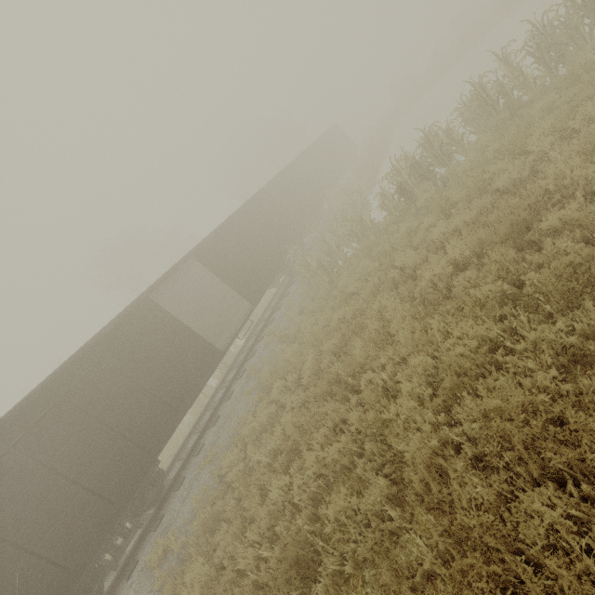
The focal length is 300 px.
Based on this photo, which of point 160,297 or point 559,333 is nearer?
point 559,333

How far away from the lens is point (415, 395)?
4.59 metres

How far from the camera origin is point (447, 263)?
20.4 ft

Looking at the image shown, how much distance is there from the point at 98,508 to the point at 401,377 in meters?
8.14

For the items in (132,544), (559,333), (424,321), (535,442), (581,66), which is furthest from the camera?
(132,544)

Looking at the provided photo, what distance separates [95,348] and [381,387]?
27.4 feet

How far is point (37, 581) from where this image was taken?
6.32 m

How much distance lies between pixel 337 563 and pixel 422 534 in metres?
1.19

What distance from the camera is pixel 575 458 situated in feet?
8.50

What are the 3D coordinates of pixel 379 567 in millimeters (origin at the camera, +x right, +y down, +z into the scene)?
(1000, 3284, 3617)

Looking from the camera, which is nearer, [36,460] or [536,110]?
[36,460]

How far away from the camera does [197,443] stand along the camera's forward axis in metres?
10.1

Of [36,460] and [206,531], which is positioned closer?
[206,531]

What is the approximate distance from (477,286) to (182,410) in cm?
900

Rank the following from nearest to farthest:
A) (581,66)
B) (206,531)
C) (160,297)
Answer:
(206,531)
(581,66)
(160,297)

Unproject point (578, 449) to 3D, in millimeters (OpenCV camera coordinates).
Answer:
(2406, 1300, 2545)

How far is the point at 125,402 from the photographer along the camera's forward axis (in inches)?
345

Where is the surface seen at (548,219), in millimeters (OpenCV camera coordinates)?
(4069, -1261, 4832)

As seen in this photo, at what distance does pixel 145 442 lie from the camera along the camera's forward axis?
8594 millimetres

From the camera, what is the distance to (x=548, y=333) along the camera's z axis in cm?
362

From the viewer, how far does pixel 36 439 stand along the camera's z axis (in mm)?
7309

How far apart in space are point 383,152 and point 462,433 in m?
26.8
